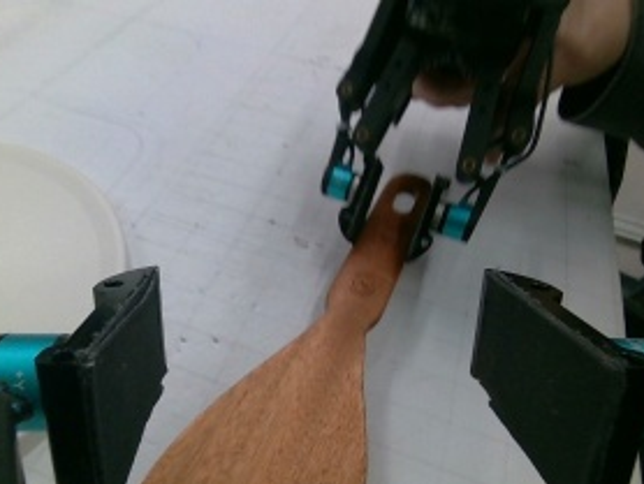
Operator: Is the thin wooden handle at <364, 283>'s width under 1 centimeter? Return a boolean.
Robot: False
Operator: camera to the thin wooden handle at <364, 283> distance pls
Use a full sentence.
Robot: The estimated depth of the thin wooden handle at <364, 283> from the camera is 22.1 centimeters.
